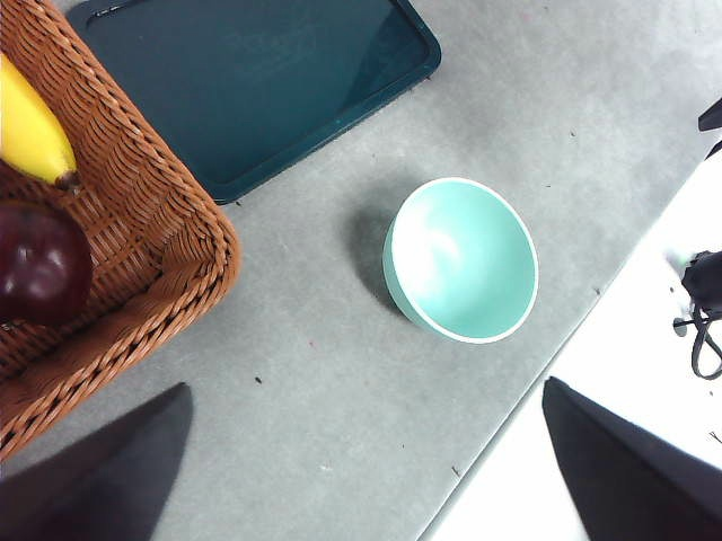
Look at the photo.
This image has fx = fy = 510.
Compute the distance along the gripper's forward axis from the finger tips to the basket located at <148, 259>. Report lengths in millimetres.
196 mm
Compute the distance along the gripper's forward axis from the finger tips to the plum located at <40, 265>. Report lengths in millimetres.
123 mm
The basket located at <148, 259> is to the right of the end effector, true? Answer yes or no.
no
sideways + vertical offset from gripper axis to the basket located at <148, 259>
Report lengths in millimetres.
138 mm left; 34 mm down
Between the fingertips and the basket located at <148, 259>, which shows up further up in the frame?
the basket located at <148, 259>
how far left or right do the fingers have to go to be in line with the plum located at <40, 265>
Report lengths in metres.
0.156 m left
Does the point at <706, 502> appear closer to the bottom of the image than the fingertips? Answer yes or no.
yes
